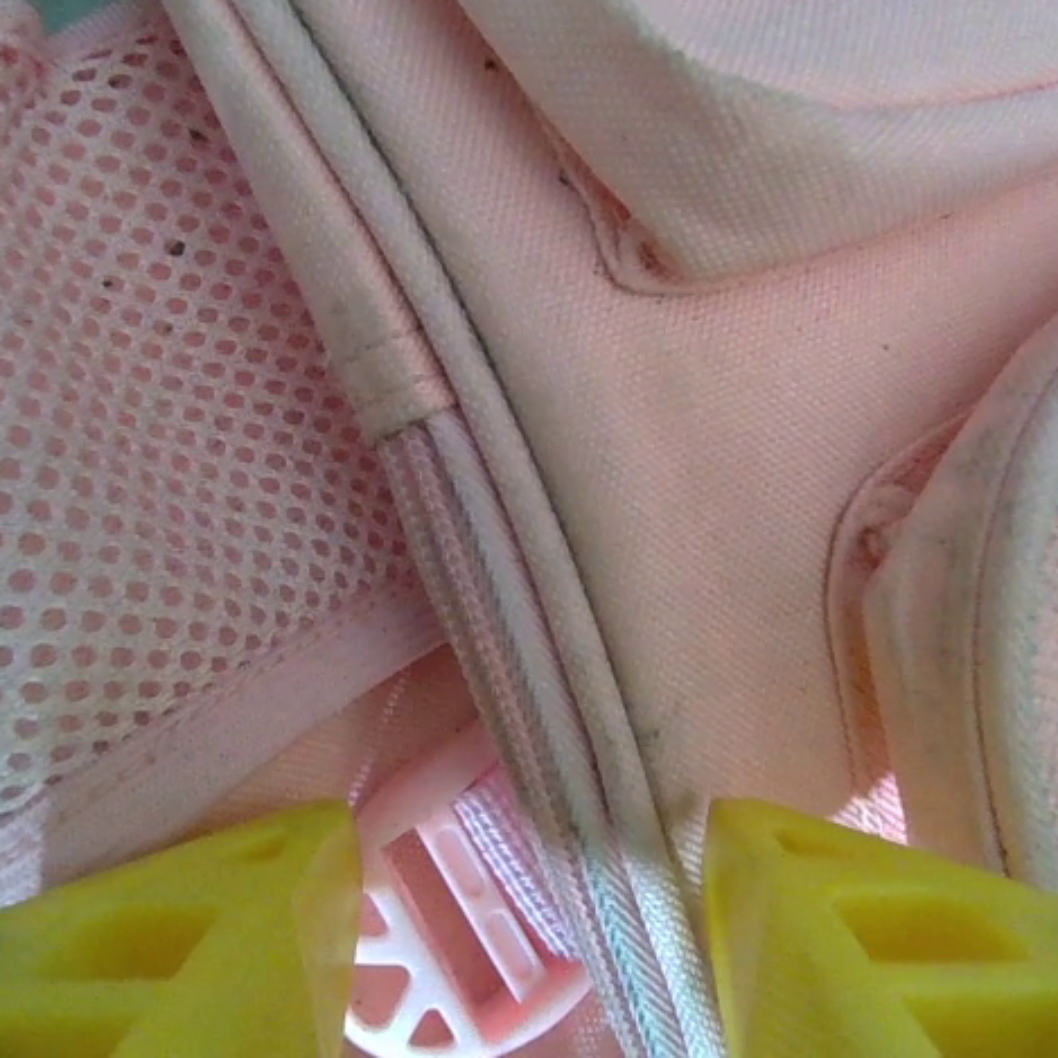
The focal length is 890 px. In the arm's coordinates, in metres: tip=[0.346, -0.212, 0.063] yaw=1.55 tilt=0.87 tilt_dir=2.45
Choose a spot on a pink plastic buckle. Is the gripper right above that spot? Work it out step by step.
Pink plastic buckle: pixel (447, 923)
Where the gripper would land: (530, 845)
Offset right in the picture ≈ -0.004 m
Offset up in the picture ≈ -0.010 m
Picture right, in the arm's axes = (cos(yaw), sin(yaw)) = (cos(1.55), sin(1.55)) = (0.021, 1.000)
Picture up, in the arm's axes = (-sin(yaw), cos(yaw)) = (-1.000, 0.021)
Move = offset right × picture right + offset up × picture up = -0.004 × (0.021, 1.000) + (-0.010) × (-1.000, 0.021) = (0.010, -0.004) m
Target = tip + move = (0.346, -0.212) + (0.010, -0.004) = (0.356, -0.216) m
Length of the move = √(0.010² + (-0.004)²) = 0.011 m
Lined up (within 0.02 m)? 0.011 < 0.02, so yes
